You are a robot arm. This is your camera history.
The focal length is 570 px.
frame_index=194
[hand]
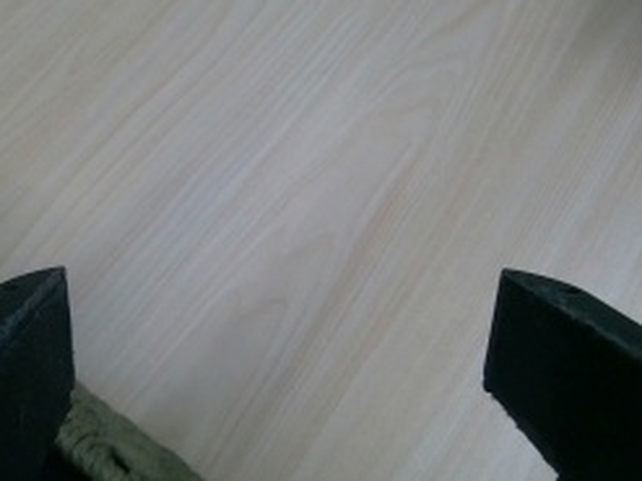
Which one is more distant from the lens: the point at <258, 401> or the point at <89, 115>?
point at <89, 115>
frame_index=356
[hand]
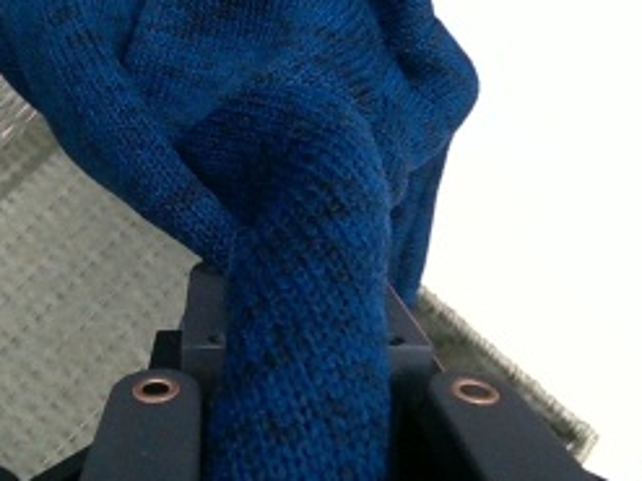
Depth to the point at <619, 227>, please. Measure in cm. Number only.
42.6
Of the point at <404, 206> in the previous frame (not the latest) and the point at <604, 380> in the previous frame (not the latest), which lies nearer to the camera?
point at <604, 380> in the previous frame (not the latest)
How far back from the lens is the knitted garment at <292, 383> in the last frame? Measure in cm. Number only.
7.3
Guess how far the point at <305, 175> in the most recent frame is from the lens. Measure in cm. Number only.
8.9
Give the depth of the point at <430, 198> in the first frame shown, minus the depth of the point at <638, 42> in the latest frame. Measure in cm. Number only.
-16.3
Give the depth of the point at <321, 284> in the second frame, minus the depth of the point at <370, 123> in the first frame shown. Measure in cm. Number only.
-24.2
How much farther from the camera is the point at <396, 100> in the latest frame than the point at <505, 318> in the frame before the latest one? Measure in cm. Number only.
3.0
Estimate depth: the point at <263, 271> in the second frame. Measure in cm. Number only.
8.3
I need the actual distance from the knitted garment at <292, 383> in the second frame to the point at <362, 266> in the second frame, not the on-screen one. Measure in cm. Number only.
2.1
